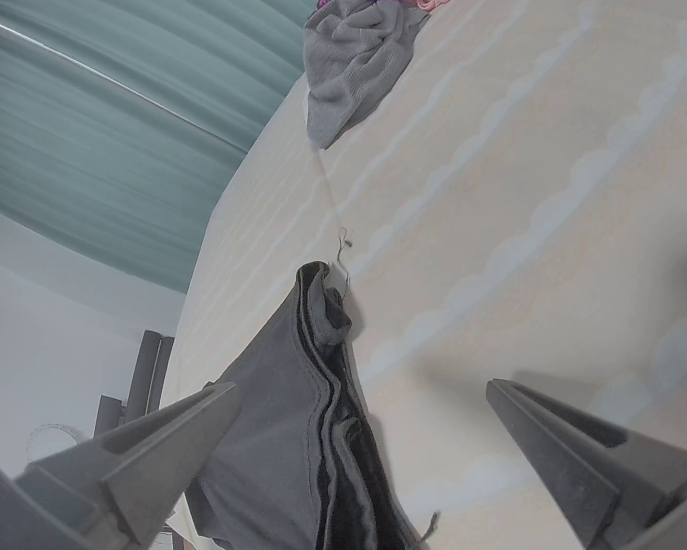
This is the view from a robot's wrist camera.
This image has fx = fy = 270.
**Does pixel (330,443) or pixel (320,12) sit farther from the camera? Reply in plain English.**
Pixel (320,12) is further.

**What's the range from the camera to pixel (591,274)? Reply in plain English.**
8.2 centimeters from the camera.

**Work out which of pixel (358,220) and pixel (269,215) is closer to the camera. Reply in plain English.**
Pixel (358,220) is closer.

